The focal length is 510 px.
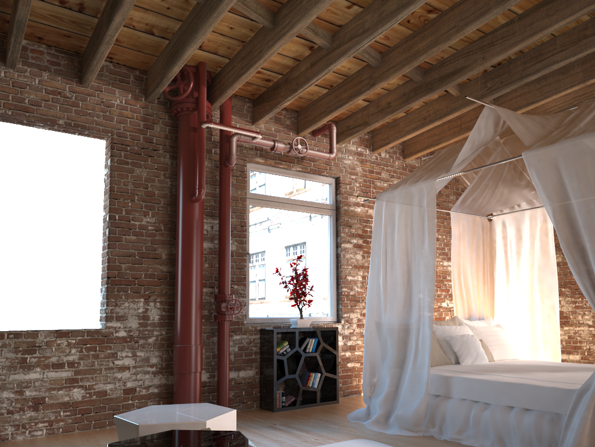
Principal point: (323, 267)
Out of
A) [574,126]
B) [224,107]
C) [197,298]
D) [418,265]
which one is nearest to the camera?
[574,126]

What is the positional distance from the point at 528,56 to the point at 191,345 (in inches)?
166

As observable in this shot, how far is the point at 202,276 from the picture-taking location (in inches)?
194

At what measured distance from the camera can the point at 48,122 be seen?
4508 millimetres

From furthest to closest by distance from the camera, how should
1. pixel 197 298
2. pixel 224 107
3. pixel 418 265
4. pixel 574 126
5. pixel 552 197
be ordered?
pixel 224 107 → pixel 197 298 → pixel 418 265 → pixel 574 126 → pixel 552 197

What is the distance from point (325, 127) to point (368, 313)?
7.86 feet

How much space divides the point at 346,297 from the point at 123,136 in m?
3.06

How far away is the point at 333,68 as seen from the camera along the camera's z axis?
4.58 metres

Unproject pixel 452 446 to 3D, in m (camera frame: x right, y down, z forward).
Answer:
(0.97, 1.32, 3.80)

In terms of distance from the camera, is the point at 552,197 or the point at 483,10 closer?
the point at 552,197

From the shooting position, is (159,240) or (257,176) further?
(257,176)

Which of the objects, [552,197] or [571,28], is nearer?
[552,197]

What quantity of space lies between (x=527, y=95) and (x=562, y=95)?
14.7 inches

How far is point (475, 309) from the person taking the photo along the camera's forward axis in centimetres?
568

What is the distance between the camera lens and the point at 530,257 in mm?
5515

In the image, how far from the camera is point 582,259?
338 cm

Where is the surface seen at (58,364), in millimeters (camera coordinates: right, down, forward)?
(-2252, 820, 4379)

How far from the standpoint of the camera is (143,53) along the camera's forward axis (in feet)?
15.4

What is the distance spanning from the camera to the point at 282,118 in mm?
5938

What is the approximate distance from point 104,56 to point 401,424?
390 cm

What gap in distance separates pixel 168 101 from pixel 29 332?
8.31 ft

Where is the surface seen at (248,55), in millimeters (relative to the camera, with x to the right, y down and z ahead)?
(-672, -1890, 4558)

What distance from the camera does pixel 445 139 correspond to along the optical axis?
21.2 ft
